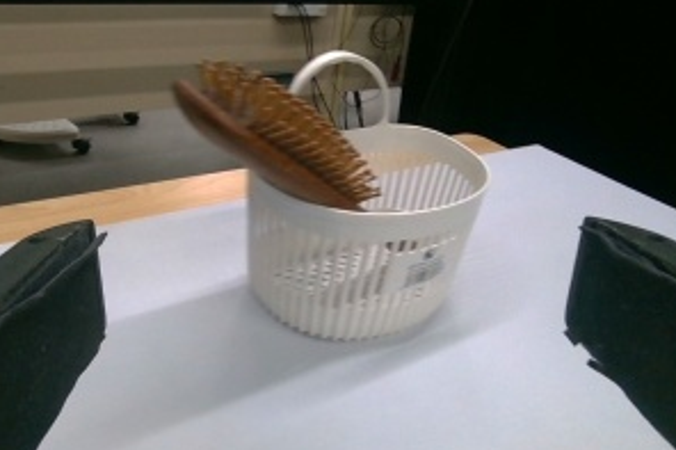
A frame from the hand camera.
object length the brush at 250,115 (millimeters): 109
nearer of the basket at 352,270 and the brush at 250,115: brush
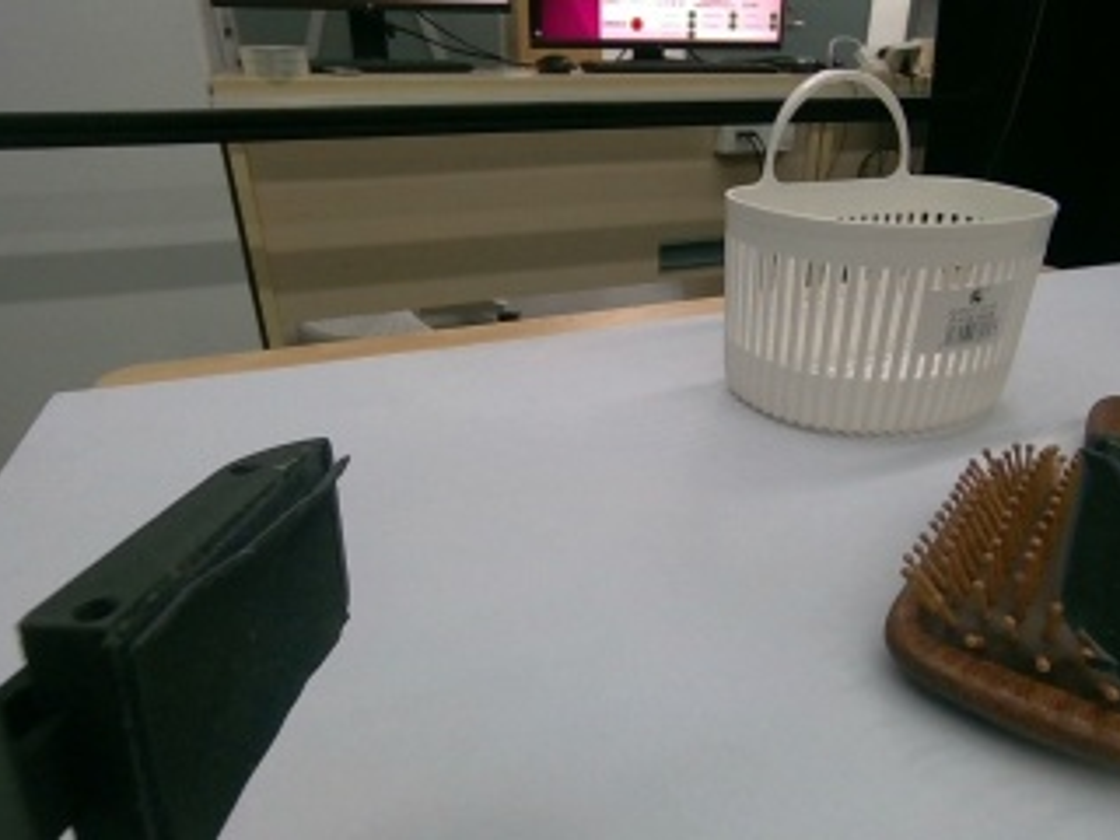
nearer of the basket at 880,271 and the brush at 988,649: brush
